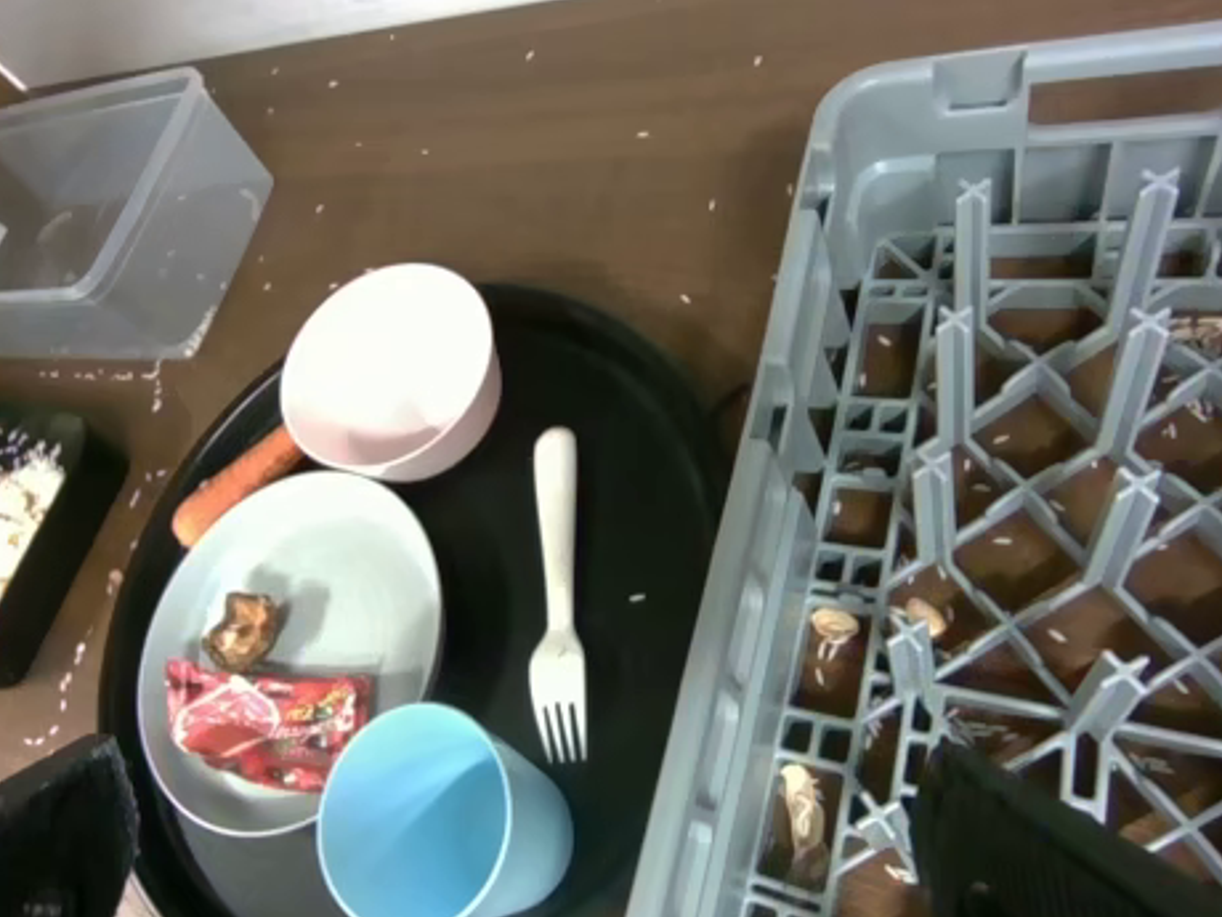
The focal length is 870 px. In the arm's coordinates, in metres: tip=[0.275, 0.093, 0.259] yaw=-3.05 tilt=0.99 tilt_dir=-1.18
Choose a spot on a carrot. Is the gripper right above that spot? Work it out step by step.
Carrot: pixel (272, 455)
Going straight down, the gripper lands at: (811, 892)
Offset right in the image ≈ -0.263 m
Offset up in the image ≈ 0.229 m
Image right, in the arm's axes = (cos(yaw), sin(yaw)) = (cos(-3.05), sin(-3.05)) = (-0.996, -0.091)
Image up, in the arm's axes = (-sin(yaw), cos(yaw)) = (0.091, -0.996)
Move = offset right × image right + offset up × image up = -0.263 × (-0.996, -0.091) + 0.229 × (0.091, -0.996) = (0.283, -0.204) m
Goal = tip + move = (0.275, 0.093) + (0.283, -0.204) = (0.558, -0.111) m
Distance to move = √(0.283² + (-0.204)²) = 0.349 m
Lined up (within 0.02 m)? 0.349 ≥ 0.02, so no
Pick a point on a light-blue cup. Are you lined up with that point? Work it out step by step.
Light-blue cup: pixel (444, 817)
Going straight down, the gripper lands at: (811, 892)
Offset right in the image ≈ -0.143 m
Offset up in the image ≈ 0.030 m
Image right, in the arm's axes = (cos(yaw), sin(yaw)) = (cos(-3.05), sin(-3.05)) = (-0.996, -0.091)
Image up, in the arm's axes = (-sin(yaw), cos(yaw)) = (0.091, -0.996)
Move = offset right × image right + offset up × image up = -0.143 × (-0.996, -0.091) + 0.030 × (0.091, -0.996) = (0.145, -0.017) m
Goal = tip + move = (0.275, 0.093) + (0.145, -0.017) = (0.420, 0.076) m
Distance to move = √(0.145² + (-0.017)²) = 0.146 m
Lined up (within 0.02 m)? 0.146 ≥ 0.02, so no
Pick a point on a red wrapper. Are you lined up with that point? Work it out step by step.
Red wrapper: pixel (266, 724)
Going straight down, the gripper lands at: (811, 892)
Offset right in the image ≈ -0.252 m
Offset up in the image ≈ 0.079 m
Image right, in the arm's axes = (cos(yaw), sin(yaw)) = (cos(-3.05), sin(-3.05)) = (-0.996, -0.091)
Image up, in the arm's axes = (-sin(yaw), cos(yaw)) = (0.091, -0.996)
Move = offset right × image right + offset up × image up = -0.252 × (-0.996, -0.091) + 0.079 × (0.091, -0.996) = (0.258, -0.056) m
Goal = tip + move = (0.275, 0.093) + (0.258, -0.056) = (0.533, 0.037) m
Distance to move = √(0.258² + (-0.056)²) = 0.264 m
Lined up (within 0.02 m)? 0.264 ≥ 0.02, so no
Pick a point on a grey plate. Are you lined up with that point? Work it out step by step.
Grey plate: pixel (320, 546)
Going straight down, the gripper lands at: (811, 892)
Offset right in the image ≈ -0.233 m
Offset up in the image ≈ 0.174 m
Image right, in the arm's axes = (cos(yaw), sin(yaw)) = (cos(-3.05), sin(-3.05)) = (-0.996, -0.091)
Image up, in the arm's axes = (-sin(yaw), cos(yaw)) = (0.091, -0.996)
Move = offset right × image right + offset up × image up = -0.233 × (-0.996, -0.091) + 0.174 × (0.091, -0.996) = (0.248, -0.152) m
Goal = tip + move = (0.275, 0.093) + (0.248, -0.152) = (0.523, -0.059) m
Distance to move = √(0.248² + (-0.152)²) = 0.291 m
Lined up (within 0.02 m)? 0.291 ≥ 0.02, so no
